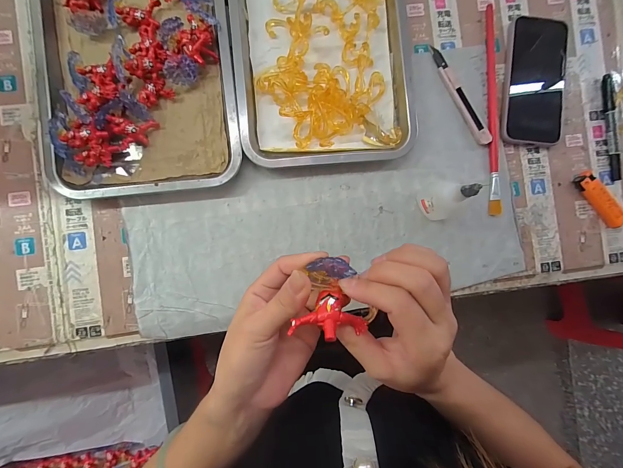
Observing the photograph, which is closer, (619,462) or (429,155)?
(429,155)

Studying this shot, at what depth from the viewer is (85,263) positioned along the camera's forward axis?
1.106 feet

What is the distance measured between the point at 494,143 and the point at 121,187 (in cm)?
45.3

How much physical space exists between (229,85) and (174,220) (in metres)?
0.171

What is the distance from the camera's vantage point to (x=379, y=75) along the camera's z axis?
0.362 m

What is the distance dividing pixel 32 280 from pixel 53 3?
0.323 m

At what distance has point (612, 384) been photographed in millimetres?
1209

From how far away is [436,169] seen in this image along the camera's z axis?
371mm

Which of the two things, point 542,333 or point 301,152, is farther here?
point 542,333

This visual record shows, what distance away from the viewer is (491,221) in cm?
36.7

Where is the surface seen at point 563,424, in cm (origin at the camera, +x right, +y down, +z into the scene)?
(105.2, 79.4, 117.6)

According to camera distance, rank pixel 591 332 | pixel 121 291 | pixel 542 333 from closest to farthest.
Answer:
pixel 121 291 < pixel 591 332 < pixel 542 333

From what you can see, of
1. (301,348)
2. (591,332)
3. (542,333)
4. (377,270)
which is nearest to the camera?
(377,270)

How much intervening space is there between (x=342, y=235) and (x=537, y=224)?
26.0 centimetres

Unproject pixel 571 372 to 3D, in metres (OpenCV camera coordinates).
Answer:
(1.104, 0.585, 1.197)

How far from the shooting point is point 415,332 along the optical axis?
164 millimetres

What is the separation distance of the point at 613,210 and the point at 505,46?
258mm

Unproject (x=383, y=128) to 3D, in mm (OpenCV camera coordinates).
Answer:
(92, -134, 367)

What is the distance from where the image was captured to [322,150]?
353 millimetres

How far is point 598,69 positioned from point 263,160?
47.0cm

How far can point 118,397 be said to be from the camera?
53.3 centimetres

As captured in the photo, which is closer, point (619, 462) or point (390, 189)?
point (390, 189)

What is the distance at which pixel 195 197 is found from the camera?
0.342 metres
